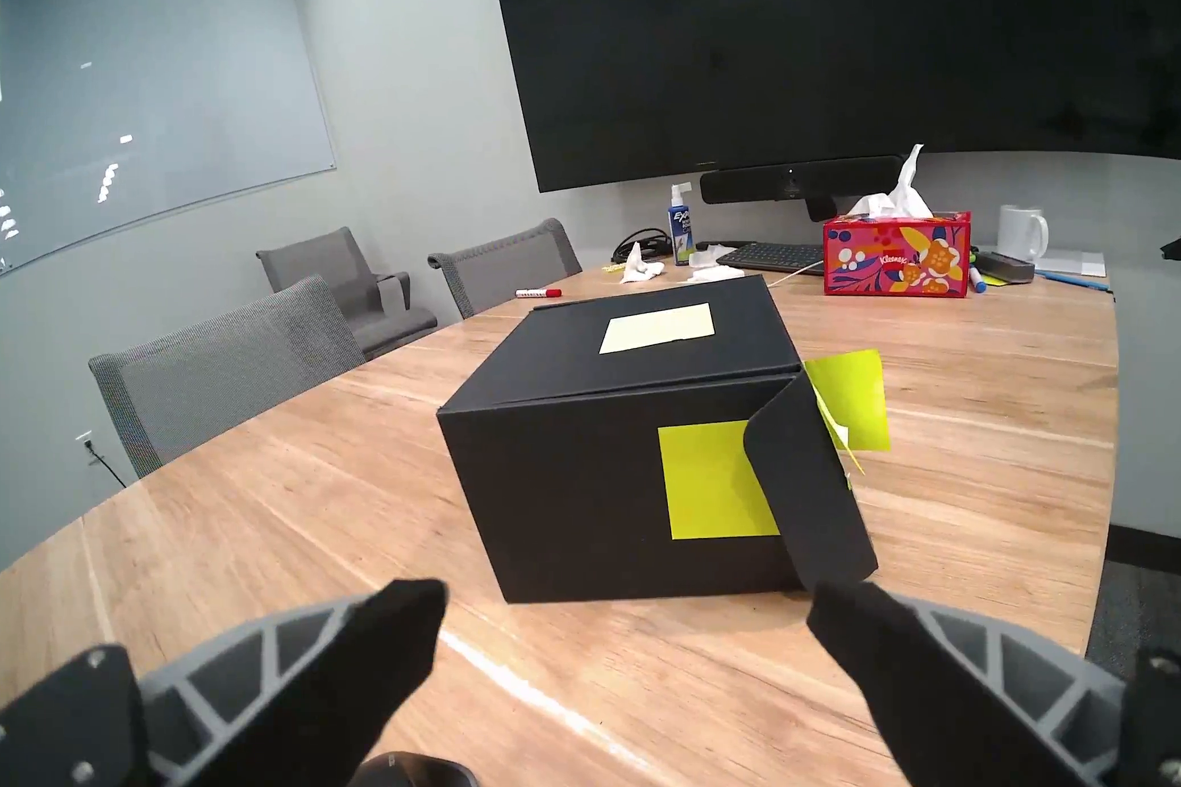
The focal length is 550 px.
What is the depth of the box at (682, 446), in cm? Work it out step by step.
Physical size ≈ 21.7 cm
Edges: (459, 479), (825, 426)
Apparent size = sqrt((825 - 459)^2 + (479 - 426)^2) = 370 px
Depth = focal length * physical size / apparent size = 550 * 21.7 / 370 = 32.3 cm
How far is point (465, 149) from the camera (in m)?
1.917
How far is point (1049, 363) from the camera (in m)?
0.589
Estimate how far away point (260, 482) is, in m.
0.633
